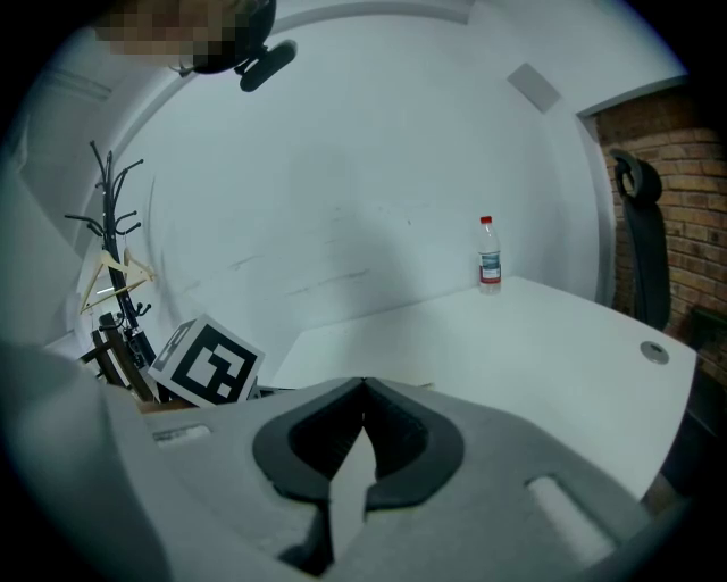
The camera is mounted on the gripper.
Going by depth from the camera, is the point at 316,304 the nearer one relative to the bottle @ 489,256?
no

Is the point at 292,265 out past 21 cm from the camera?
yes

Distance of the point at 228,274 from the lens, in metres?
About 0.523 m from the camera.

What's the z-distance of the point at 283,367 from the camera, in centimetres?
The camera is 38.6 cm from the point at 283,367.

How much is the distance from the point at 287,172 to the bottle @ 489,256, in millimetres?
It's about 653 mm.

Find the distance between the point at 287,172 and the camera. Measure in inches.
Estimated at 17.8 in.

